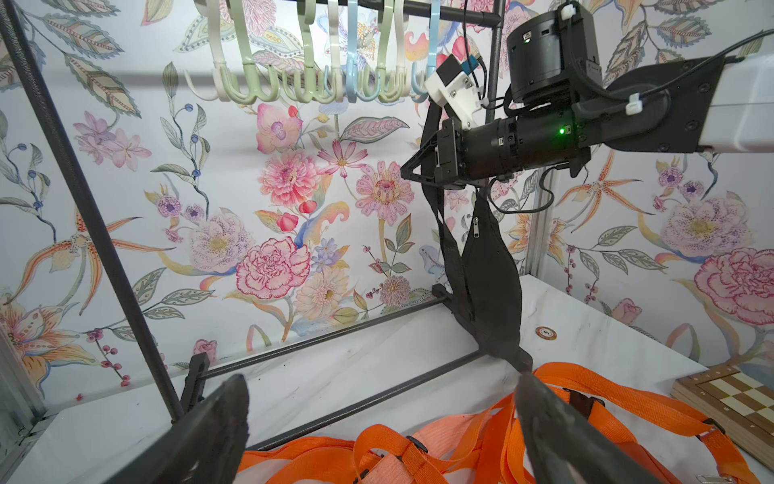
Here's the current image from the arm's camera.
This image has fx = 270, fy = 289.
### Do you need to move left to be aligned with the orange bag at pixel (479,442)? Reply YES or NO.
NO

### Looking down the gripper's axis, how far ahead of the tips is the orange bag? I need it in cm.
14.5

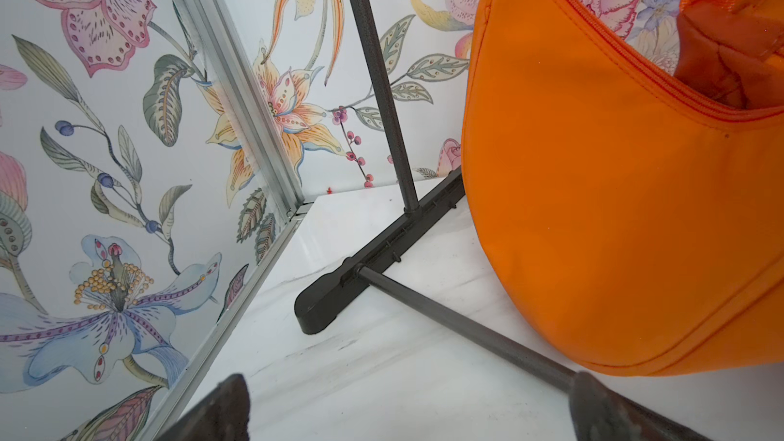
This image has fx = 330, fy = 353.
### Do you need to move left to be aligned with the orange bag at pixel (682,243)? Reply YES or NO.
NO

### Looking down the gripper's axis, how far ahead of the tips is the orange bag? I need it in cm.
5.9

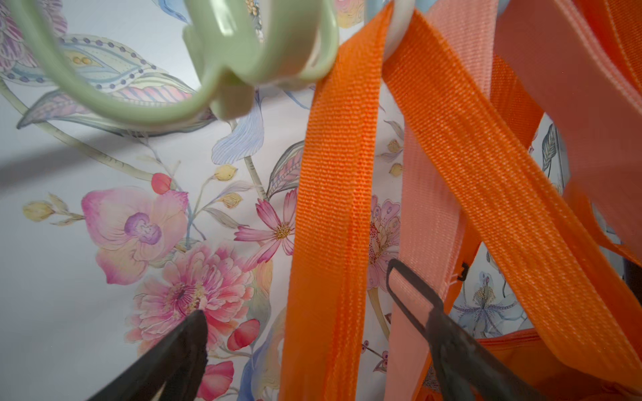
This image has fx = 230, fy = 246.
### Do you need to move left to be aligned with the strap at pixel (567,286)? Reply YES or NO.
NO

